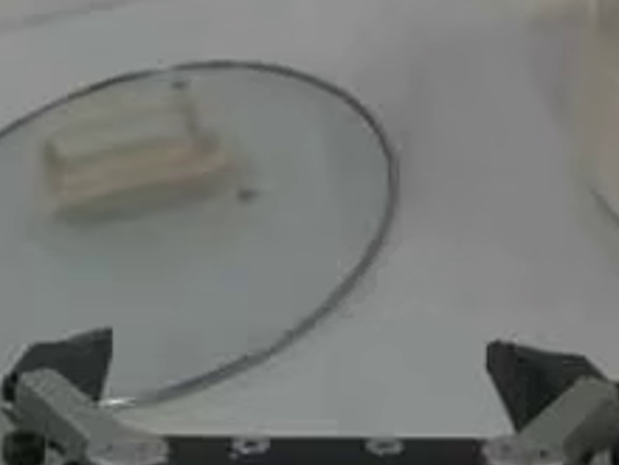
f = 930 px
Is pixel 181,18 farther from the camera than the lid seen at 142,224, or is it the other way around? Reply in plain English.
Answer: Pixel 181,18, I'd say.
Depth estimate for pixel 496,43, please. Reply in plain English.
Answer: 0.559 meters or so.
How far away does pixel 229,257 sit from the point where this was shot? Reply in plain English.
Answer: About 0.451 meters from the camera.
Need to know the nearer one: pixel 192,204 or pixel 375,333. Reply in plain English.
Answer: Pixel 375,333 is closer to the camera.
Is pixel 310,243 nearer than 0.8 meters to the camera or not?
Answer: yep
Length of the straight line joining pixel 192,204 and the lid seen at 142,224? Reply in plain English.
Answer: Around 0.028 meters, point to point.
Give me the range from the camera to pixel 513,269. Reply in plain English.
Answer: Roughly 0.419 meters from the viewpoint.
What distance separates pixel 310,243 from pixel 496,43? Reply in plain English.
Answer: I get 0.197 meters.
